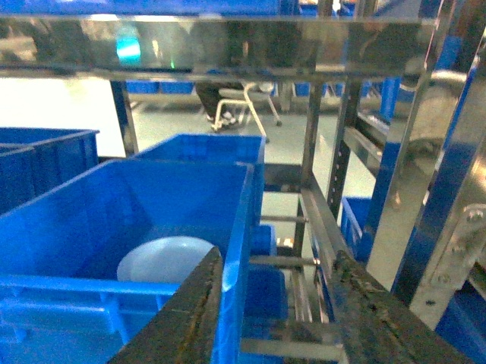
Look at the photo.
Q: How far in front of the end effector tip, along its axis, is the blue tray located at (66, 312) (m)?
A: 0.098 m.
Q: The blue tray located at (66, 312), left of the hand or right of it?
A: Left.
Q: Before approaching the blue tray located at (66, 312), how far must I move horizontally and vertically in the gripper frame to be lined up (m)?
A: 0.173 m left; 0.161 m down.
